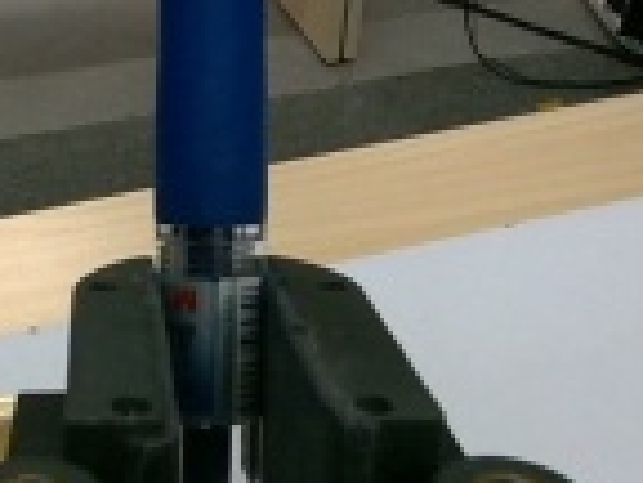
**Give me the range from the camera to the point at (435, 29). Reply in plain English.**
In camera coordinates, the point at (435, 29) has a depth of 192.6 cm.

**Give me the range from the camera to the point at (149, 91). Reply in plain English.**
In camera coordinates, the point at (149, 91) has a depth of 175.3 cm.

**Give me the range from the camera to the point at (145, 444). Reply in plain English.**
In camera coordinates, the point at (145, 444) has a depth of 6.9 cm.

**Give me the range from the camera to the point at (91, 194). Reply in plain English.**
In camera coordinates, the point at (91, 194) has a depth of 151.2 cm.

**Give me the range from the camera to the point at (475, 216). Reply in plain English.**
In camera coordinates, the point at (475, 216) has a depth of 46.0 cm.

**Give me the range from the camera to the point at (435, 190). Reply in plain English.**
In camera coordinates, the point at (435, 190) has a depth of 47.4 cm.

